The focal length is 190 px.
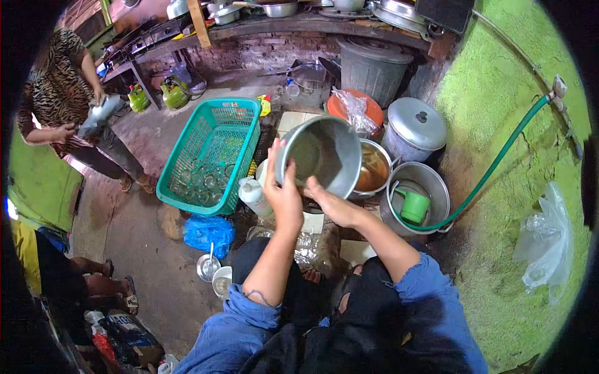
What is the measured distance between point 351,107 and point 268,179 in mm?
766

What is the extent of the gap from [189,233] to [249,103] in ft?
2.325

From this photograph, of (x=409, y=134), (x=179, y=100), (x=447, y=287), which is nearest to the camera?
(x=447, y=287)

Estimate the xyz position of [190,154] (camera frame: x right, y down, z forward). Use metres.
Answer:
(-0.624, -0.154, 0.918)

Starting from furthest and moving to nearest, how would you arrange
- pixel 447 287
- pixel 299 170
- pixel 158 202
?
pixel 158 202, pixel 299 170, pixel 447 287

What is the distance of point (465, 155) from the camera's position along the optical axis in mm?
627

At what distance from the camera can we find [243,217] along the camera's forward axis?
34.81 inches

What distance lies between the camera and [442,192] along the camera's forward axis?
766mm

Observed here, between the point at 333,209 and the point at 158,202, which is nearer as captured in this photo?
the point at 333,209

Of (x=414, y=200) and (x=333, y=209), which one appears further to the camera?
(x=414, y=200)

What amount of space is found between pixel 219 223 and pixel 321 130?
64.0cm

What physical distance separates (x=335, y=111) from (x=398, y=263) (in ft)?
2.643

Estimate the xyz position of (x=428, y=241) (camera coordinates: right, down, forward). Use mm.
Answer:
(677, 316, 846)

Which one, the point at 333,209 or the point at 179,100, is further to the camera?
the point at 179,100

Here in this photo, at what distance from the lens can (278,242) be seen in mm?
321

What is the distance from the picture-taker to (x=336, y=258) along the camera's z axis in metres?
0.870

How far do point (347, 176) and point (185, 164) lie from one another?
2.876 feet

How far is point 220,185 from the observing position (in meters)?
0.811

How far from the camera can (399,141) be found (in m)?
0.809

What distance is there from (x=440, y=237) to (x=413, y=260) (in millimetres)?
685

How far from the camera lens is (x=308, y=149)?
1.564ft

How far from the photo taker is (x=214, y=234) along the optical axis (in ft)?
2.625

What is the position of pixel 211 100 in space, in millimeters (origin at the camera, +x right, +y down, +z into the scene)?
(-509, -452, 902)
